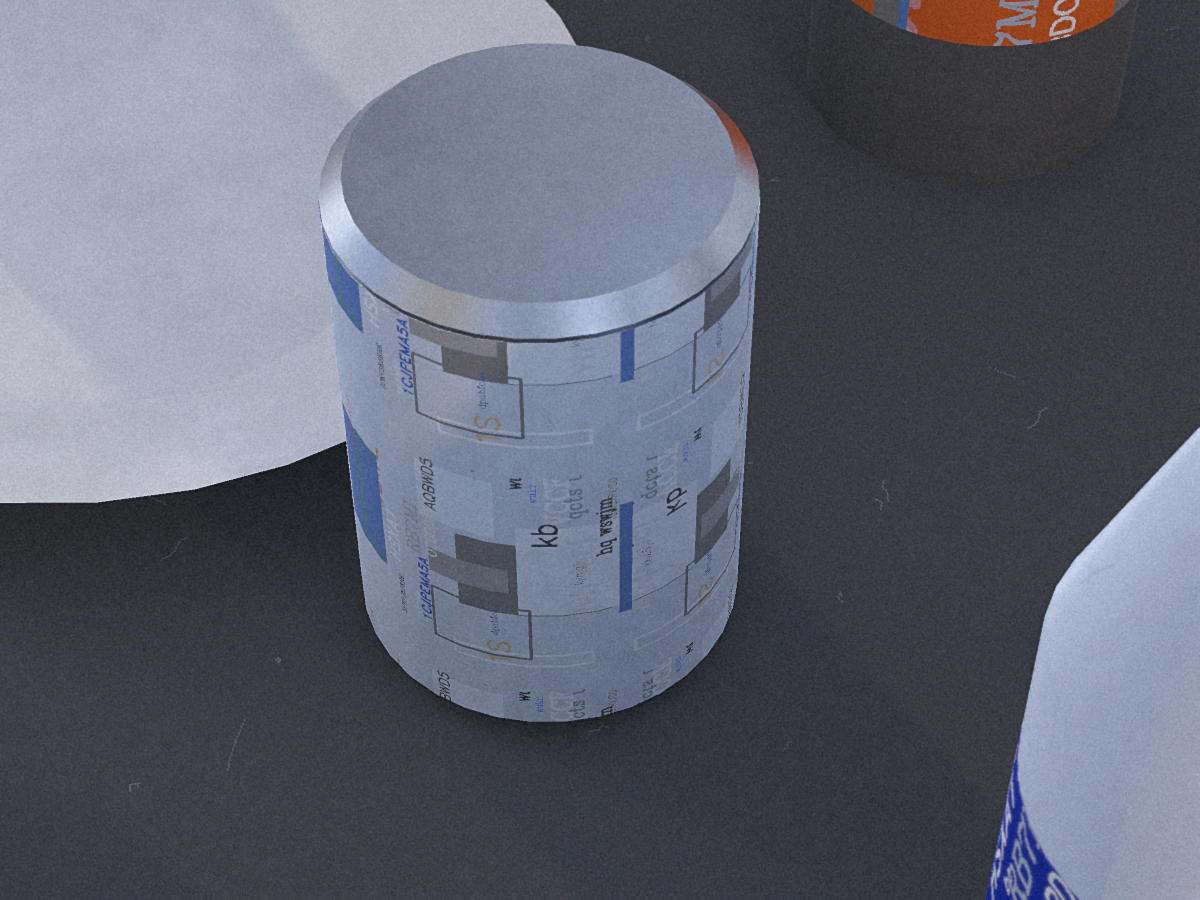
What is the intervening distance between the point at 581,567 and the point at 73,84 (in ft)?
0.760

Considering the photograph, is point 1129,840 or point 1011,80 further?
point 1011,80

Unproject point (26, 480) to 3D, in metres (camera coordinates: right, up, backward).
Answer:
(-0.113, -0.006, -0.480)

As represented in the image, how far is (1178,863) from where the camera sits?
285 mm

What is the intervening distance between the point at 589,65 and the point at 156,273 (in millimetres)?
156

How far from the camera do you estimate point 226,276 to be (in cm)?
54.4

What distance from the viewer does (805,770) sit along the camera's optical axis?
1.502 feet

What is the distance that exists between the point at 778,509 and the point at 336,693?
0.099 meters

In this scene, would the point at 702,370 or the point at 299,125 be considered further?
the point at 299,125

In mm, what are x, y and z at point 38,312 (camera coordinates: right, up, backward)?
(-123, 30, -536)

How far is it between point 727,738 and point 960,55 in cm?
17.4

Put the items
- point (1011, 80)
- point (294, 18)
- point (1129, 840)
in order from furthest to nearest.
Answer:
point (294, 18) > point (1011, 80) > point (1129, 840)

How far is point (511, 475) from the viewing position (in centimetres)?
40.9

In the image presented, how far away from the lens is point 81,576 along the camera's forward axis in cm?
49.0

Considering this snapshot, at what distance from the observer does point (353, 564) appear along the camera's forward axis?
0.492 metres

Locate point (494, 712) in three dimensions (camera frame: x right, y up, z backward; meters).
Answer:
(-0.020, -0.049, -0.459)

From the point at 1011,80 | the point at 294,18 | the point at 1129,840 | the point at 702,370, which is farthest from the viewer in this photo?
the point at 294,18

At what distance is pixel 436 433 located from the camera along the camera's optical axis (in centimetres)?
40.7

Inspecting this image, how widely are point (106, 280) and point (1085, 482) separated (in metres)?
0.218

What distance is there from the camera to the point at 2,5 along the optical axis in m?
0.601

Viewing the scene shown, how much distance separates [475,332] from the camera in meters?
0.386

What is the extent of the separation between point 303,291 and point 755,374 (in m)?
0.102
